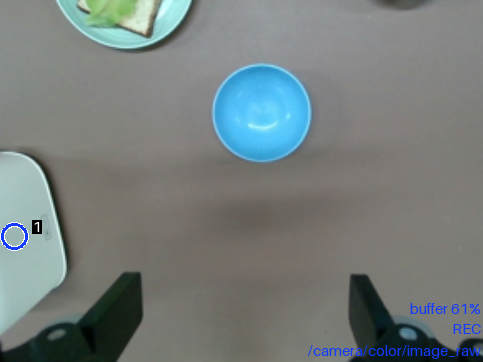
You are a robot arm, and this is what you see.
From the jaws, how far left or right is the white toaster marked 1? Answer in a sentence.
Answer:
It comes to 32.2 cm left.
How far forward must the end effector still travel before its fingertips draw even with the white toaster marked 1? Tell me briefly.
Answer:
Around 28.2 cm forward.
